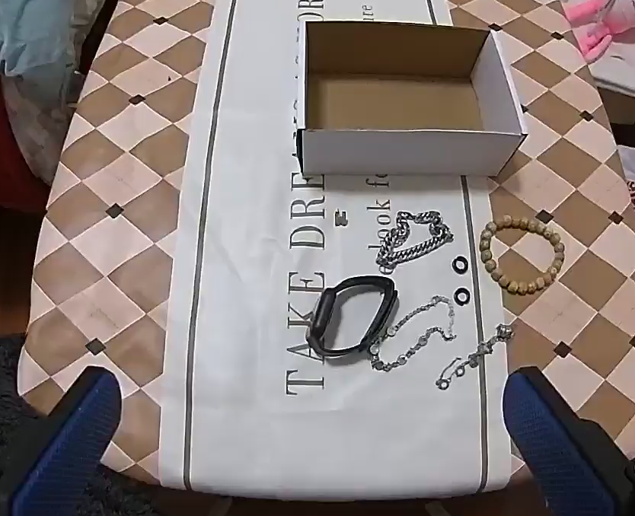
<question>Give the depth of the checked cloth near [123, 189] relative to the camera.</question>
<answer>about 38.9 cm</answer>
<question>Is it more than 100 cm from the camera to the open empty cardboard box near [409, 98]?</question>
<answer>no</answer>
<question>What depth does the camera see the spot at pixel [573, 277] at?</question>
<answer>about 36.8 cm</answer>
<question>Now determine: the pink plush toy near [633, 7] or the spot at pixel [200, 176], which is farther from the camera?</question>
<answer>the pink plush toy near [633, 7]</answer>
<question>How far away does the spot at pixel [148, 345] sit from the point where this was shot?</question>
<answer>about 34.6 cm</answer>
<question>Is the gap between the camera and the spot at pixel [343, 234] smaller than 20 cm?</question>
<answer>no</answer>
